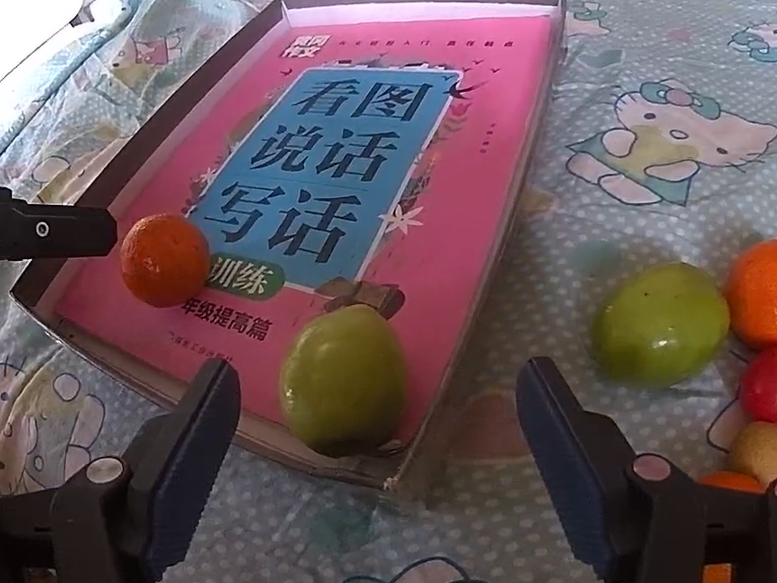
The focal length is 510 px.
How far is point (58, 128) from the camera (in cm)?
38.7
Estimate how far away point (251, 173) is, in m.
0.28
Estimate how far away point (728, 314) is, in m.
0.15
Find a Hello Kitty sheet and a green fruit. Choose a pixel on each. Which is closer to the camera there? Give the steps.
Hello Kitty sheet: at (728, 105), depth: about 24.2 cm
Green fruit: at (343, 373), depth: about 14.5 cm
Depths: 14.5 < 24.2
Answer: green fruit
